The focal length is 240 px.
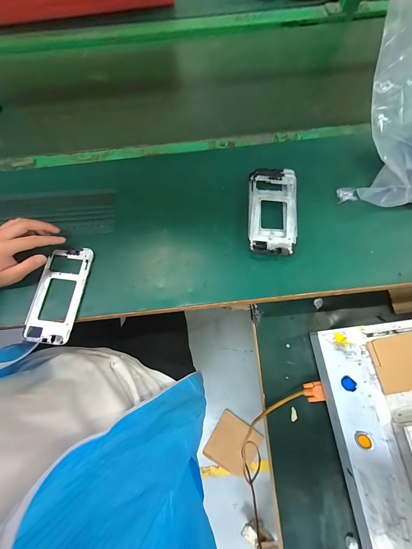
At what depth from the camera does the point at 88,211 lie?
1.445 feet

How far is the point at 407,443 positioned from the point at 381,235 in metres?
0.314

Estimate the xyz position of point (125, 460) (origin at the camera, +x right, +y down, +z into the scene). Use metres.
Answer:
(-0.084, 0.194, 0.246)

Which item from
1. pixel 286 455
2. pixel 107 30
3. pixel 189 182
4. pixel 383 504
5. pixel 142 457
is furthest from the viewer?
pixel 107 30

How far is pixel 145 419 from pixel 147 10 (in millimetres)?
921

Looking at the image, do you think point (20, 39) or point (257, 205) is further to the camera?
point (20, 39)

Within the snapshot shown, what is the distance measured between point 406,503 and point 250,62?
0.989 m

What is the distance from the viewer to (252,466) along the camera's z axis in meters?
0.951

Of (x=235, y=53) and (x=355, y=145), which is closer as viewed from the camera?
(x=355, y=145)

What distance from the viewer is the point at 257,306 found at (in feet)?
1.692

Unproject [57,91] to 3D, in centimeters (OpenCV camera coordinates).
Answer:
(-35.5, -43.7, 56.4)

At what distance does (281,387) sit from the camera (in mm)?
470

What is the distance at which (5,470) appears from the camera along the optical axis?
18.4 cm

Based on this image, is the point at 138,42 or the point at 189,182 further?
the point at 138,42

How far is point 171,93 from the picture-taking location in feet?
1.813

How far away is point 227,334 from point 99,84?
97.0 centimetres

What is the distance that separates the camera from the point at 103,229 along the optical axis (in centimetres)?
42.6

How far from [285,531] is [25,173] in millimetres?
806

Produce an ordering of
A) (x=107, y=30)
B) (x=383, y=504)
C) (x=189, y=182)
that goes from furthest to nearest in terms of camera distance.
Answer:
(x=107, y=30) > (x=189, y=182) > (x=383, y=504)

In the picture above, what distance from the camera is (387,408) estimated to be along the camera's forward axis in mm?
349

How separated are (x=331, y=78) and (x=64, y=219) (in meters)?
0.656

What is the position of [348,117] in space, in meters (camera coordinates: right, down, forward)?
(0.347, -0.381, 0.574)

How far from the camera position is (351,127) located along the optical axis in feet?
1.570
